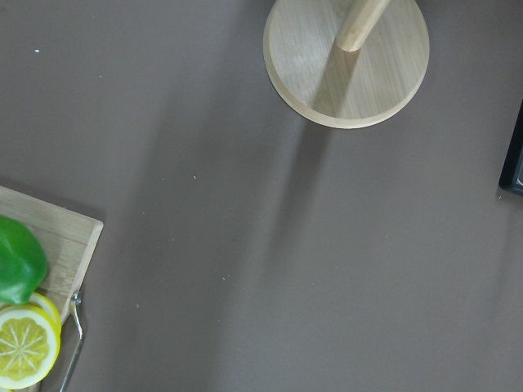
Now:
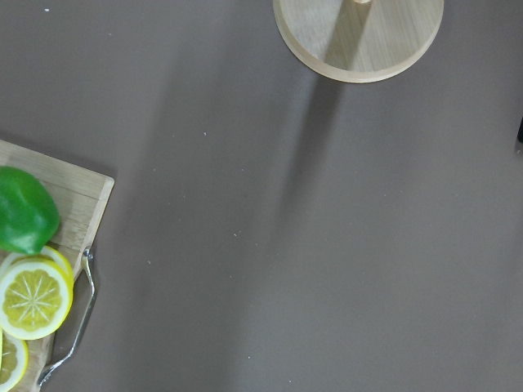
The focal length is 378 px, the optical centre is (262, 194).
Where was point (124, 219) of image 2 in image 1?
[113, 262]
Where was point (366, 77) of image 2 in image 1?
[353, 124]
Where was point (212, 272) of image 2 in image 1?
[201, 316]
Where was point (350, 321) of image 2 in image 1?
[337, 364]
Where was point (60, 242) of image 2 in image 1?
[47, 287]
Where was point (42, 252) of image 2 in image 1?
[29, 300]
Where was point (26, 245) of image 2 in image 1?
[14, 296]
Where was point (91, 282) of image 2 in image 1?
[79, 327]
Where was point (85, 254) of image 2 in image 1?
[73, 299]
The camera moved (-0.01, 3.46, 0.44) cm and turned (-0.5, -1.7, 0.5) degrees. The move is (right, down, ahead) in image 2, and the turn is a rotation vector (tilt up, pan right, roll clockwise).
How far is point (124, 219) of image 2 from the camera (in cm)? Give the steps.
Match in image 1: (113, 262)
Lens distortion: small
Without the rotation = (113, 262) rotated by (0.5, 1.7, -0.5) degrees = (127, 259)
Shift in y = 259 − 219 = 40 px
Pixels from centre = 259 − 194 = 65 px
Depth = (focal length × move down − pixels from centre × move ahead) / shift = (378 × 3.46 − 65 × 0.44) / 40 = (1307.88 − 28.6) / 40 = 1279.28 / 40 = 32.0 cm
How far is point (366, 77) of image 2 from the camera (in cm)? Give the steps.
Match in image 1: (353, 124)
Lens distortion: small
Without the rotation = (353, 124) rotated by (0.5, 1.7, -0.5) degrees = (364, 119)
Shift in y = 119 − 77 = 42 px
Pixels from centre = 119 − 194 = -75 px
Depth = (focal length × move down − pixels from centre × move ahead) / shift = (378 × 3.46 − (-75) × 0.44) / 42 = (1307.88 − (-33)) / 42 = 1340.88 / 42 = 31.9 cm
